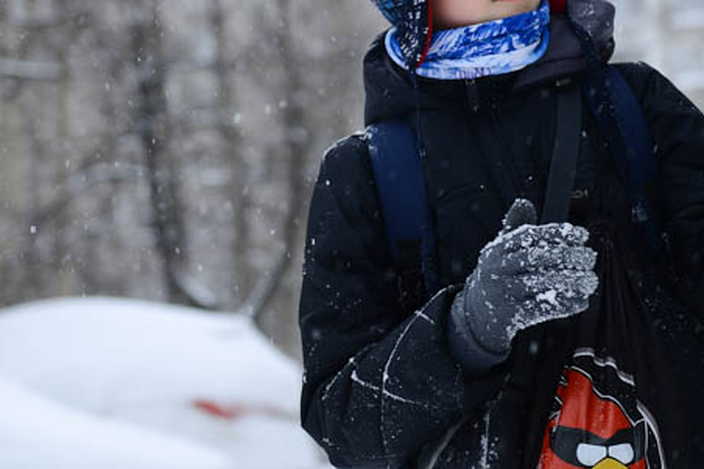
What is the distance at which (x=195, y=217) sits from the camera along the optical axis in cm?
2087

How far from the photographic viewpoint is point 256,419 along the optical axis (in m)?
9.25

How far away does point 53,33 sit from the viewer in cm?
1573

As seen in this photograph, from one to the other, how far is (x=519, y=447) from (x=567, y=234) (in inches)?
11.6

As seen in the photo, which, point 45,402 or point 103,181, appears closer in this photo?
point 45,402

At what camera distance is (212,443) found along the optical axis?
9.02 metres

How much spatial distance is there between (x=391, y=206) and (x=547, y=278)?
35cm

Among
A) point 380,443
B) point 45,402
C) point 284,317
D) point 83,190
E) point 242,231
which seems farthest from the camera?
point 284,317

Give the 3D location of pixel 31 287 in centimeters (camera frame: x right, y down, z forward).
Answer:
(-435, 72, 1810)

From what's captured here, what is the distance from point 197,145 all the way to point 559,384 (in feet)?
52.3

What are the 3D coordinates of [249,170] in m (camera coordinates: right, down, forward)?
(-1.35, -0.84, 17.63)

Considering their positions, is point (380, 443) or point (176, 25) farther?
point (176, 25)

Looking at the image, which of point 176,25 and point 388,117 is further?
point 176,25

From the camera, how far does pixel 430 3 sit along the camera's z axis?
1.99 meters

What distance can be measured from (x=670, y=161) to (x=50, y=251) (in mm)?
15920

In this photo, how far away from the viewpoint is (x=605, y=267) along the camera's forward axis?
1.75m

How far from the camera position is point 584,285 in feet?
5.28

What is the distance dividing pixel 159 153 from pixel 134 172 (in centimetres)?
49

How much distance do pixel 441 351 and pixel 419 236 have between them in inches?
9.6

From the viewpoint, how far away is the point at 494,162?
1.88m

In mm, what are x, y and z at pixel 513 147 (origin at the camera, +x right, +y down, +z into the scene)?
(225, -122, 1887)

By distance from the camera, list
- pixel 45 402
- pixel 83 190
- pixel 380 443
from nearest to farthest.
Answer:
pixel 380 443, pixel 45 402, pixel 83 190

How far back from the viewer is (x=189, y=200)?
20640 mm
